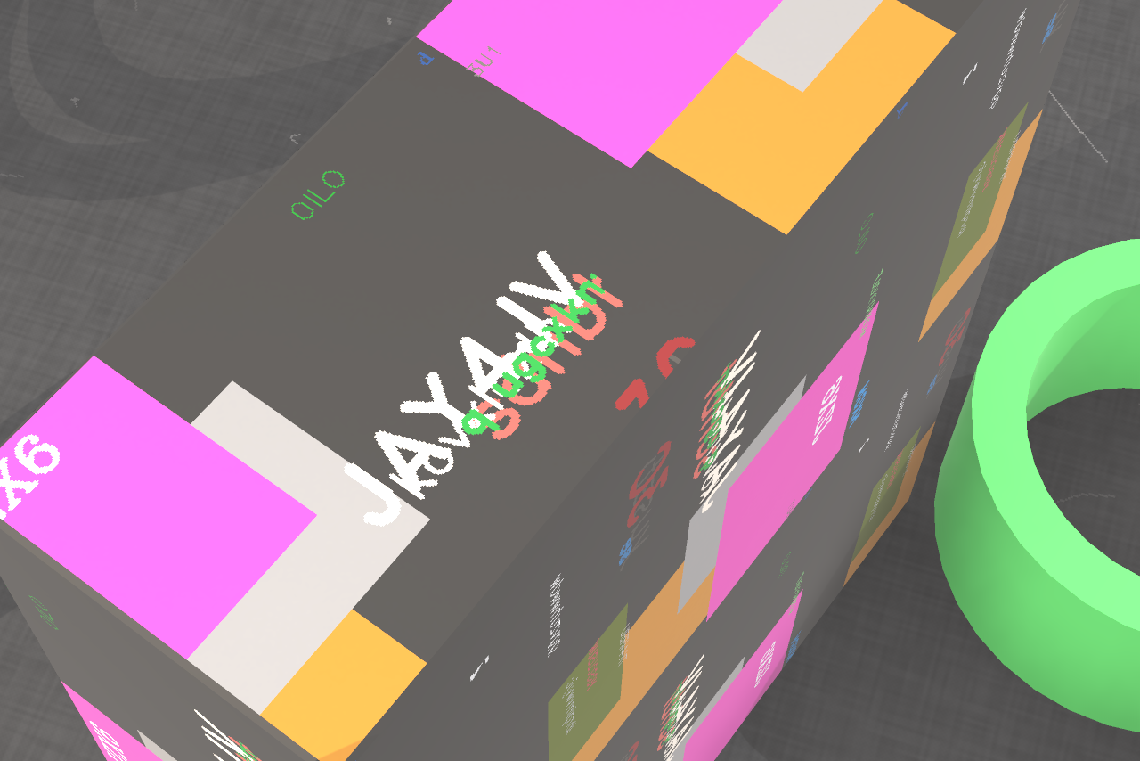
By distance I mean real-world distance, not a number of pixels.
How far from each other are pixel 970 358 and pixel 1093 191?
0.201 ft

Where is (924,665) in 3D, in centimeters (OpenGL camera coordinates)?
(7.9, -6.3, -44.8)

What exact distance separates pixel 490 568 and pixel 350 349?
33mm

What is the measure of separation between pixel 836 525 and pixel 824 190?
15.9 centimetres

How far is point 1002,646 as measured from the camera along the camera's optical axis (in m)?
0.443

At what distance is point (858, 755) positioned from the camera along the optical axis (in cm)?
43.7

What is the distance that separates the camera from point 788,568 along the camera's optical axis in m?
0.379

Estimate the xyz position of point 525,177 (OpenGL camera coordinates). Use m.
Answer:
(-0.005, 0.025, -0.251)

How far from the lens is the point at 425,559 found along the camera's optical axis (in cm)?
22.5

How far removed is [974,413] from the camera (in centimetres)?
42.5

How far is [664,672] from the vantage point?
33.2cm

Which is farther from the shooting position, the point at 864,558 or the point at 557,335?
the point at 864,558

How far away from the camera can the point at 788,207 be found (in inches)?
9.80

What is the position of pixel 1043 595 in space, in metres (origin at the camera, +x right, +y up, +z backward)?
(0.097, -0.044, -0.414)

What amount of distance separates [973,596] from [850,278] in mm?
176

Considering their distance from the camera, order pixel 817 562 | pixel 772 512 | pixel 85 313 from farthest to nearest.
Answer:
pixel 85 313 > pixel 817 562 > pixel 772 512

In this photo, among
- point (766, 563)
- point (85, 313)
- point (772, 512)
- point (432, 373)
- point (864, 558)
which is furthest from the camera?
point (85, 313)

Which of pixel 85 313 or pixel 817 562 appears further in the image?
pixel 85 313

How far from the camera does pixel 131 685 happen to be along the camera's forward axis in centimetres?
24.8

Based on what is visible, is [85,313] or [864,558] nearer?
[864,558]

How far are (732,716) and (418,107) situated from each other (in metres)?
0.204

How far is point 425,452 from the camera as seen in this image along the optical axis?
0.232 meters
